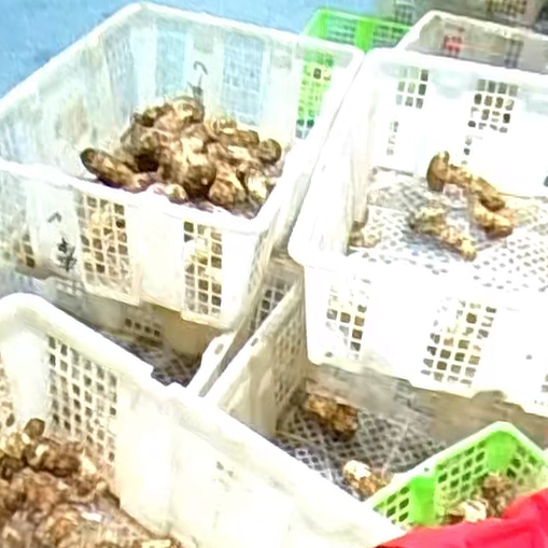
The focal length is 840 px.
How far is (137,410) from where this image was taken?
2.141ft

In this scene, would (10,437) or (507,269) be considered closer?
(10,437)

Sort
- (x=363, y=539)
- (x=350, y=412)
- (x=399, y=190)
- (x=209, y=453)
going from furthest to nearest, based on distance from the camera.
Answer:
(x=399, y=190), (x=350, y=412), (x=209, y=453), (x=363, y=539)

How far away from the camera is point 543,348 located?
0.785 m

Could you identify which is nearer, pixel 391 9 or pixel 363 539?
pixel 363 539

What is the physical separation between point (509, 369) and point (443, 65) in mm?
433

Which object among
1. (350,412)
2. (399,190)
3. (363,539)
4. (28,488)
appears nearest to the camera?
(363,539)

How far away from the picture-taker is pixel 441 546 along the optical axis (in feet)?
1.028

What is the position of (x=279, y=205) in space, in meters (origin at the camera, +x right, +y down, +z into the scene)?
(0.007, -0.082, 1.009)

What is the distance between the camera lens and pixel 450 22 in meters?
1.570

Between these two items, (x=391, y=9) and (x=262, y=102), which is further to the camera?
(x=391, y=9)

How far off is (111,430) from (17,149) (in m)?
0.396

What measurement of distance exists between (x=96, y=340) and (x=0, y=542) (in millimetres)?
182

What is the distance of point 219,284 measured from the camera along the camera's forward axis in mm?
877

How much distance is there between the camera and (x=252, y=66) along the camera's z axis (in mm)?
1184

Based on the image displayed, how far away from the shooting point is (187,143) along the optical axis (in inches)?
43.53

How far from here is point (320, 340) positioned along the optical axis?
0.862m

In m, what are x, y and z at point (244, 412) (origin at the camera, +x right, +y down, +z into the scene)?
(-0.031, 0.150, 0.902)

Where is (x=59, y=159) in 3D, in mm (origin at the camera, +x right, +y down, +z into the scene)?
(-258, -137, 1027)

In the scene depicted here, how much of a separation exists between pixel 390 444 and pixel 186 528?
0.378 meters

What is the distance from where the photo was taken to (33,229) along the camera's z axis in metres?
0.913

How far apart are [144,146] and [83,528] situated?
0.531 meters

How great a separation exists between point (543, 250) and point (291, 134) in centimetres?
40.3
